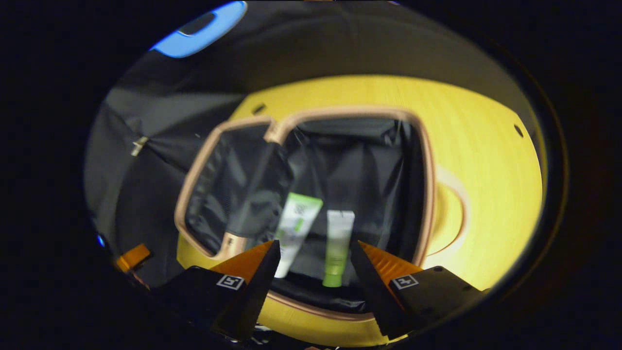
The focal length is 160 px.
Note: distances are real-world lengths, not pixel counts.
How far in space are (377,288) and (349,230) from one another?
14.8 centimetres

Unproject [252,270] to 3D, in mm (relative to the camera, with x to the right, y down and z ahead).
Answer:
(-41, 72, 85)

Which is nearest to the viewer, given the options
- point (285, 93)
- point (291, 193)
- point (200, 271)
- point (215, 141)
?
point (200, 271)

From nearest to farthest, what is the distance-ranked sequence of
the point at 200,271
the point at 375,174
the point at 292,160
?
the point at 200,271 → the point at 375,174 → the point at 292,160

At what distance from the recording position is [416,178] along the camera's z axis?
0.176m

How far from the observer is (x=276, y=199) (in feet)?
0.861

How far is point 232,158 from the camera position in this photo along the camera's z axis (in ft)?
1.117

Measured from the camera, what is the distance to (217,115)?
450 mm

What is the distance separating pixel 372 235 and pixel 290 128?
26.9 cm

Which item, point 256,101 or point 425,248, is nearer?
point 425,248

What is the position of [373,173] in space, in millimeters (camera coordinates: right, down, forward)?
(98, -11, 234)

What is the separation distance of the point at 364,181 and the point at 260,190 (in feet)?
0.551

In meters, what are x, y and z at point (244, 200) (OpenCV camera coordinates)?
(-0.109, 0.038, 0.232)

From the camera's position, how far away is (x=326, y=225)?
229 millimetres

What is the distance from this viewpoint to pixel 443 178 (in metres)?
0.194

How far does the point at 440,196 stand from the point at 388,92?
30.8cm

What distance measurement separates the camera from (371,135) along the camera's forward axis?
0.772 ft

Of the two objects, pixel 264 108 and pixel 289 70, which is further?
pixel 264 108

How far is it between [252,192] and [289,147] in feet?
0.436

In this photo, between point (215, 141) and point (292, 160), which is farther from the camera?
point (215, 141)

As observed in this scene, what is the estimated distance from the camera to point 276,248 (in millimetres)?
130

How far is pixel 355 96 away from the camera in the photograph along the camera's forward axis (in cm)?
33.8

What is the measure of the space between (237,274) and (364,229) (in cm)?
18.1
